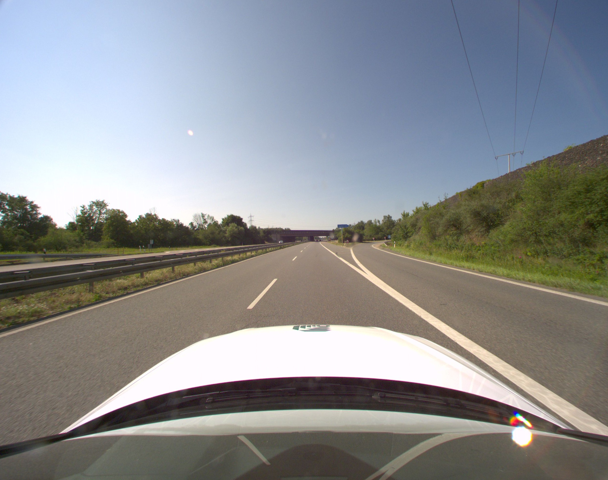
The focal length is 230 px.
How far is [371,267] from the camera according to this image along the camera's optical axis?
12.2m

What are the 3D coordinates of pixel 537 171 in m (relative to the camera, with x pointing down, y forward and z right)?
(-4.04, 13.95, 14.02)

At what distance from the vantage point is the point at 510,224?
44.1ft

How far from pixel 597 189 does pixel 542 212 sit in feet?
9.87

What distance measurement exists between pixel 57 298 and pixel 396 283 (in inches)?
380

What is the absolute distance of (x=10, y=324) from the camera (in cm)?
435

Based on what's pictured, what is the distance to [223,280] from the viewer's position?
338 inches

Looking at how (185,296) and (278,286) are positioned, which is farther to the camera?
(278,286)

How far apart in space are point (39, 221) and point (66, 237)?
72.7ft

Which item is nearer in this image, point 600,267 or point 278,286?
point 278,286

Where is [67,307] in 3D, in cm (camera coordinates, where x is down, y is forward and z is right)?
(165, 552, -584)

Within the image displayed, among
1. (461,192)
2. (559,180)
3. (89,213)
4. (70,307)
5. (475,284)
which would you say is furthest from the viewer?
(89,213)

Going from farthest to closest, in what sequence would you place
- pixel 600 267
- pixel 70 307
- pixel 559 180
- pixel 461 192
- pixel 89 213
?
pixel 89 213
pixel 461 192
pixel 559 180
pixel 600 267
pixel 70 307

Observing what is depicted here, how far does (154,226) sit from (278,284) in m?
88.6

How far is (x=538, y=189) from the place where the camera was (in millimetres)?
13477

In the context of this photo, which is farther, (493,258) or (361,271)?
(493,258)

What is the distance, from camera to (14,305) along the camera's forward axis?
5676mm

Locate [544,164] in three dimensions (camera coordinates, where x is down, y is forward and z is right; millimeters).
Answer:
(-4576, 14269, 14802)

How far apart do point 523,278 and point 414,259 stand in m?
8.75

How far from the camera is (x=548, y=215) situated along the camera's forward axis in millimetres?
11343

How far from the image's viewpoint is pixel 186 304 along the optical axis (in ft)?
18.1

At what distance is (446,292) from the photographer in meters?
6.30

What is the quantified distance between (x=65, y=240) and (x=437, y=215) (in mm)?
78007
